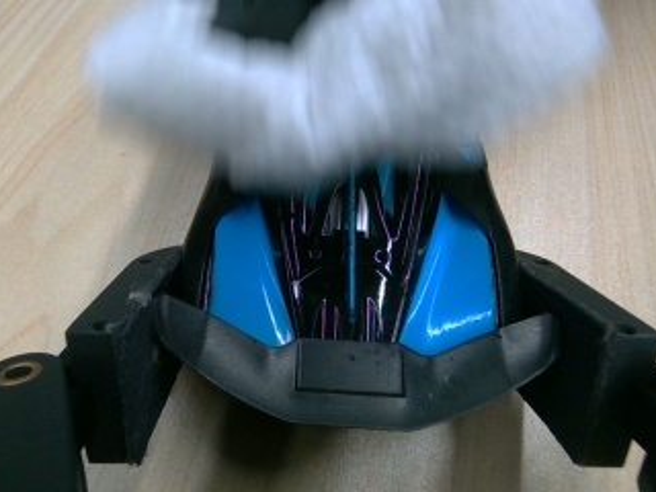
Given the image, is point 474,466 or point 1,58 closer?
point 474,466

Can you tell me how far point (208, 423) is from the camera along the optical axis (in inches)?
3.85

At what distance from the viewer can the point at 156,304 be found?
2.80 inches

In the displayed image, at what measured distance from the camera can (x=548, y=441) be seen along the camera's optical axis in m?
0.099

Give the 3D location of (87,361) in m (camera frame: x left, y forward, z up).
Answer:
(0.034, 0.060, -0.016)

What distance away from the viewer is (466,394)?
0.213 ft

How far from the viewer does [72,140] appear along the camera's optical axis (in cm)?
13.5

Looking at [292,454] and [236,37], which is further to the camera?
[292,454]

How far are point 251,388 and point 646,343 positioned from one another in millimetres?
55

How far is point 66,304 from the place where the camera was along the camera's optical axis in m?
0.109

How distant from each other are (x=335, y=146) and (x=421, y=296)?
2.8 cm

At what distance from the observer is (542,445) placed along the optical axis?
98mm

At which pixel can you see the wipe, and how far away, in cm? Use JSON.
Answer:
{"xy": [345, 83], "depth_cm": 6.6}

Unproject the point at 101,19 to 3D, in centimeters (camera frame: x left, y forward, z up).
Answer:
(8.6, 16.3, 8.6)

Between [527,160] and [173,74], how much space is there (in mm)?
110

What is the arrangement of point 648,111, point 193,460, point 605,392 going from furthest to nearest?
point 648,111, point 193,460, point 605,392

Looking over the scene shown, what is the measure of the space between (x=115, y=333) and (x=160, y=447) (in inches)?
1.89

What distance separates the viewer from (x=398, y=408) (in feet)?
0.204
